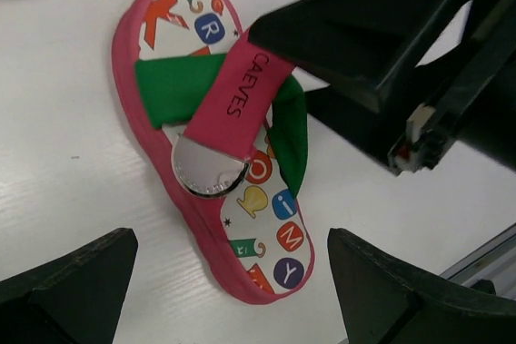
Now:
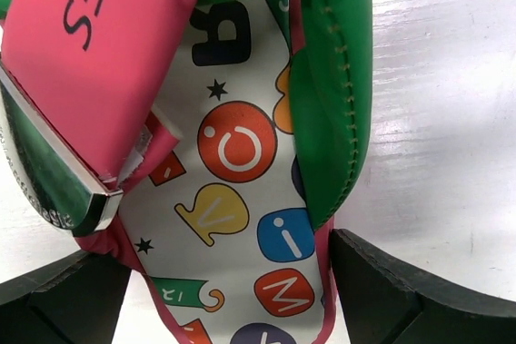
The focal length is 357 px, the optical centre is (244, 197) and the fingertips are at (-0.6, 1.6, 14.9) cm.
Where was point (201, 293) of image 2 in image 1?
[254, 246]
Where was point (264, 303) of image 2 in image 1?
[283, 245]
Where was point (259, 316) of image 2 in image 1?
[282, 253]
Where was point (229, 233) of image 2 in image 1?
[261, 209]
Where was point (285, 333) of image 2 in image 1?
[296, 260]
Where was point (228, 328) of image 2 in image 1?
[270, 265]
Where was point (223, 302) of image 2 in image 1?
[265, 250]
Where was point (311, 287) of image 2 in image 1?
[300, 229]
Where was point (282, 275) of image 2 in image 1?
[287, 226]
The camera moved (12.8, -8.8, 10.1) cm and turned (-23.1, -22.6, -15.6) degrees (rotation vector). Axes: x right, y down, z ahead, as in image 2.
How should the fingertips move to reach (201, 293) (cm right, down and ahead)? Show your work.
In image 1: (254, 246)
Lens distortion: small
With the camera's turn undone = (254, 246) rotated by (23.1, 22.6, 15.6) degrees = (412, 120)
Disparity in x = 412 - 201 = 211 px
Pixels from centre = 412 - 244 = 168 px
Depth = (focal length * move right - pixels from centre * move ahead) / disparity = (357 * 12.8 - 168 * 10.1) / 211 = (4569.6 - 1696.8) / 211 = 2872.8 / 211 = 13.6 cm
Right of the camera = (x - centre x) * depth / focal length = (201 - 244) * 13.6 / 357 = -1.6 cm
Down from the camera = (y - centre y) * depth / focal length = (293 - 197) * 13.6 / 357 = 3.7 cm
From the fingertips = (right, down, depth) - fingertips = (-1.6, 3.7, 13.6) - (-0.6, 1.6, 14.9) = (-1.0, 2.1, -1.3) cm
Between the fingers? yes
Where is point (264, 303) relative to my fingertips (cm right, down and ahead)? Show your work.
In image 1: (283, 245)
Lens distortion: small
With the camera's turn undone = (283, 245) rotated by (23.1, 22.6, 15.6) degrees = (447, 127)
Disparity in x = 447 - 264 = 183 px
Pixels from centre = 447 - 244 = 203 px
Depth = (focal length * move right - pixels from centre * move ahead) / disparity = (357 * 12.8 - 203 * 10.1) / 183 = (4569.6 - 2050.3) / 183 = 2519.3 / 183 = 13.8 cm
Right of the camera = (x - centre x) * depth / focal length = (264 - 244) * 13.8 / 357 = 0.8 cm
Down from the camera = (y - centre y) * depth / focal length = (303 - 197) * 13.8 / 357 = 4.1 cm
From the fingertips = (right, down, depth) - fingertips = (0.8, 4.1, 13.8) - (-0.6, 1.6, 14.9) = (1.4, 2.5, -1.1) cm
Between the fingers? maybe
